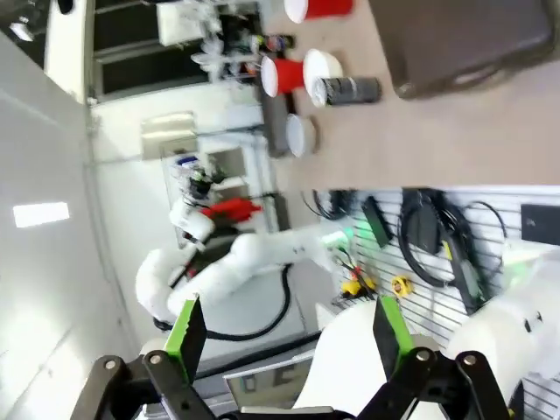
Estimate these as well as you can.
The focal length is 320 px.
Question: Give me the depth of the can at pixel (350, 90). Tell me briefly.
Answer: The z-distance from the camera to the can at pixel (350, 90) is 48.6 cm.

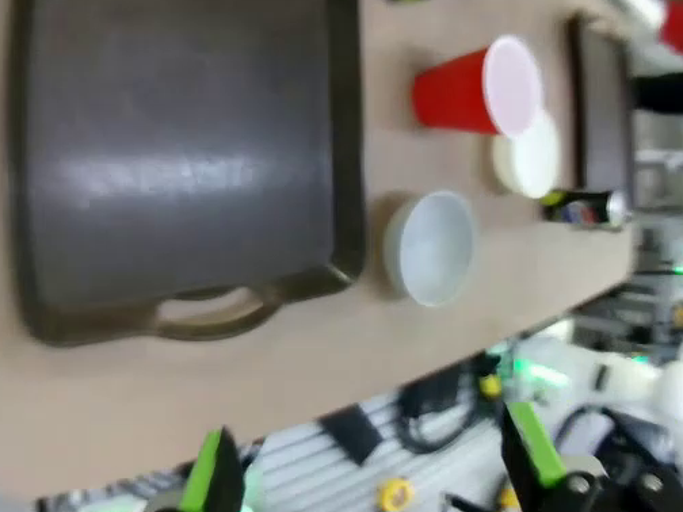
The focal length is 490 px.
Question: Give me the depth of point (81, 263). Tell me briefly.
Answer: The z-distance from the camera to point (81, 263) is 30.1 cm.

